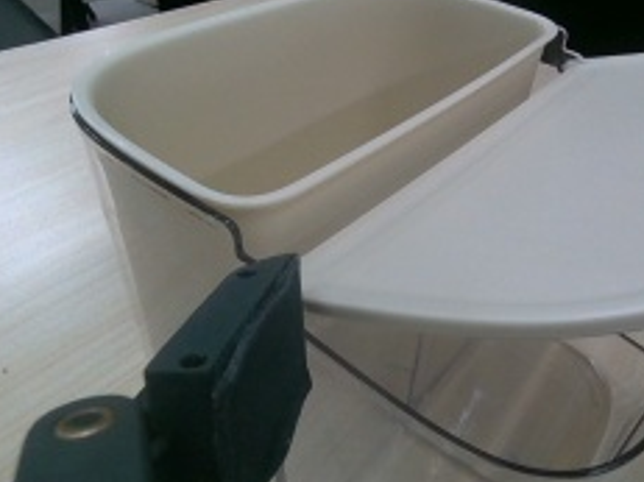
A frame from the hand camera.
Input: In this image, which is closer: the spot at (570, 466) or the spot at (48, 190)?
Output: spot at (570, 466)
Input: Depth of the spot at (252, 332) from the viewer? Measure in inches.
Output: 3.1
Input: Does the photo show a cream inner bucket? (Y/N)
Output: Y.
